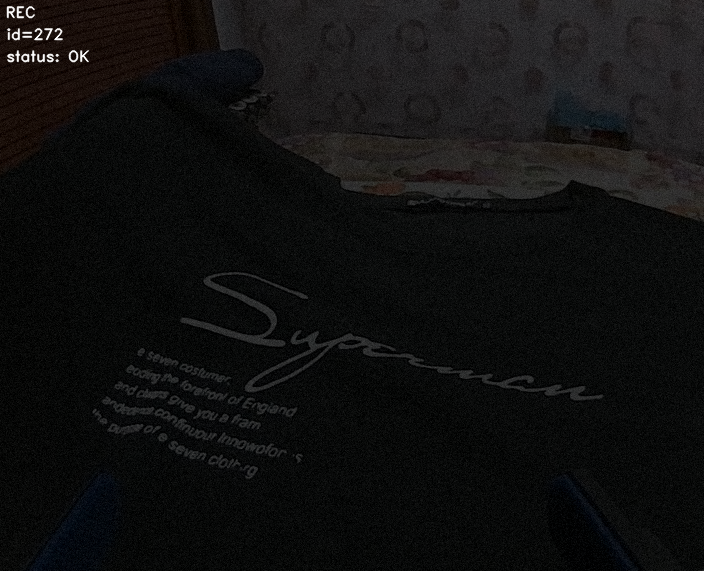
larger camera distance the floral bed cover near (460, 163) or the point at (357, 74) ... the point at (357, 74)
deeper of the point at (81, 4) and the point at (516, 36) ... the point at (516, 36)
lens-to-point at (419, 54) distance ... 1.88 metres
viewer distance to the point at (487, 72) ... 1.81 metres
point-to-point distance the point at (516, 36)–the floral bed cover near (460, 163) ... 0.88 metres
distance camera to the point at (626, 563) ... 0.07 metres
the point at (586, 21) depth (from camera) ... 1.57 metres
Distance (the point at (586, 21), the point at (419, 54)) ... 0.66 metres
